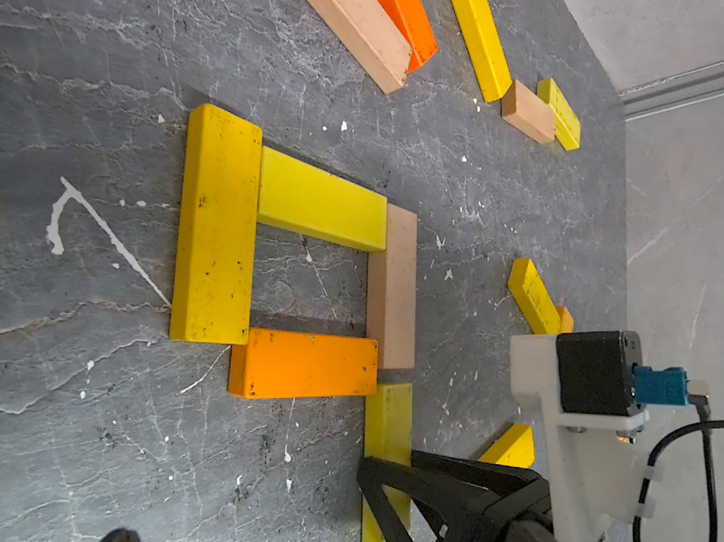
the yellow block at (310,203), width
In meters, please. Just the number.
0.032

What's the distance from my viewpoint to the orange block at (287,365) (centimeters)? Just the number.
21.0

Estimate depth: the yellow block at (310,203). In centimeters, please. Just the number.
22.3

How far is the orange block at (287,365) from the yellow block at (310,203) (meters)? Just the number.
0.073

